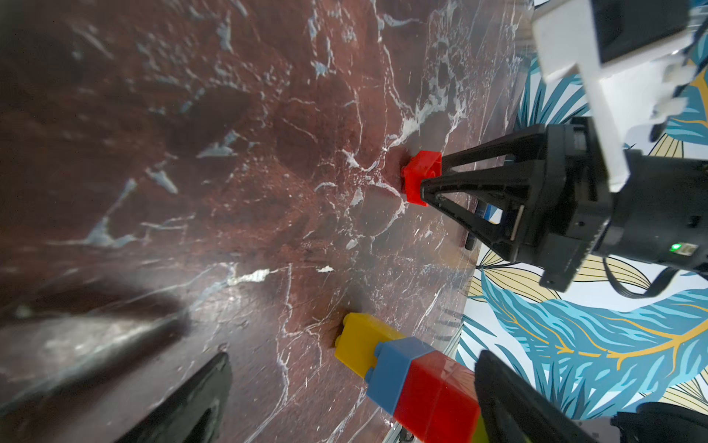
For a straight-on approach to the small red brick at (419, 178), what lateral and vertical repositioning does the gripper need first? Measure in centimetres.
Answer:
5.3 right, then 2.6 up
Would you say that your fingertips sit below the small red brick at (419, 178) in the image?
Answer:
yep
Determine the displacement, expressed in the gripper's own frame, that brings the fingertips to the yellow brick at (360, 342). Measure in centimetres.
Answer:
0.5 right, then 6.6 down, then 6.1 forward
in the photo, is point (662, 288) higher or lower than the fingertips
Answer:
higher
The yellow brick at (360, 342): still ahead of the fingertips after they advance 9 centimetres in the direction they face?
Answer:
nope
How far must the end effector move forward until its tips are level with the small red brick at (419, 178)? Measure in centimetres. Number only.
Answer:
13.0
